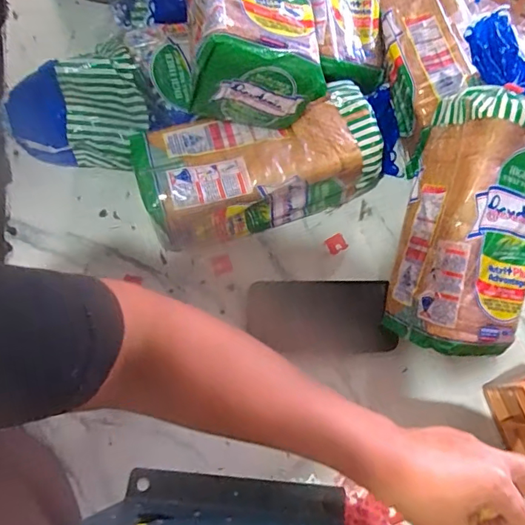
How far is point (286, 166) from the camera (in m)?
0.504
